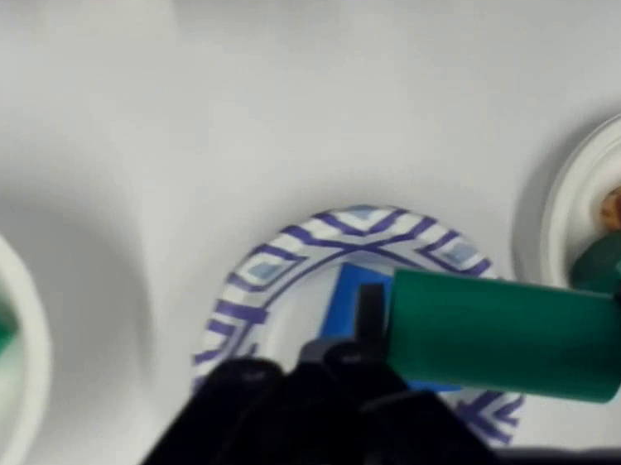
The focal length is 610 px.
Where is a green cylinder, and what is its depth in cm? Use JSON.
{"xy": [500, 335], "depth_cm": 15.5}
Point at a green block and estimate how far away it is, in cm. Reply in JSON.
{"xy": [618, 261], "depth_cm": 28.8}
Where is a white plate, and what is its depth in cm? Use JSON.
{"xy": [265, 321], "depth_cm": 29.2}
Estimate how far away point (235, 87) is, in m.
0.295
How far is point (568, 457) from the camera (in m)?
0.097
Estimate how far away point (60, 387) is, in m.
0.284
